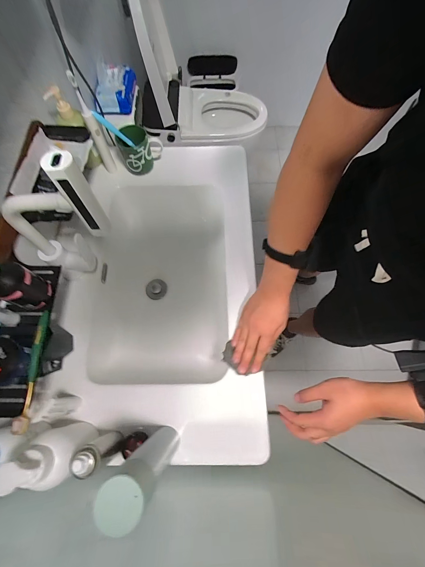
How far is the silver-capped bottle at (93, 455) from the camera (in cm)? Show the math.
Opposite edges: (71, 474), (119, 432)
Actual span across the view ≈ 10.7 cm
Apparent span = √((119 - 71)² + (474 - 432)²) = 64 px
Focal length ≈ 250 px
Depth = focal length · actual span / apparent span = 250 · 10.7 / 64 = 41.8 cm
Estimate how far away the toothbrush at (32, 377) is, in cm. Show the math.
Opposite edges: (50, 313), (17, 435)
Actual span across the view ≈ 20.2 cm
Apparent span = √((50 - 17)² + (435 - 313)²) = 126 px
Depth = focal length · actual span / apparent span = 250 · 20.2 / 126 = 40.1 cm
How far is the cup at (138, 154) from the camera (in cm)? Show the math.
Opposite edges: (114, 135), (153, 166)
Actual span across the view ≈ 13.6 cm
Apparent span = √((153 - 114)² + (166 - 135)²) = 50 px
Depth = focal length · actual span / apparent span = 250 · 13.6 / 50 = 68.0 cm
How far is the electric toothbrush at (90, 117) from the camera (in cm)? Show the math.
Opposite edges: (68, 69), (114, 173)
Actual span across the view ≈ 27.3 cm
Apparent span = √((114 - 68)² + (173 - 69)²) = 114 px
Depth = focal length · actual span / apparent span = 250 · 27.3 / 114 = 59.9 cm
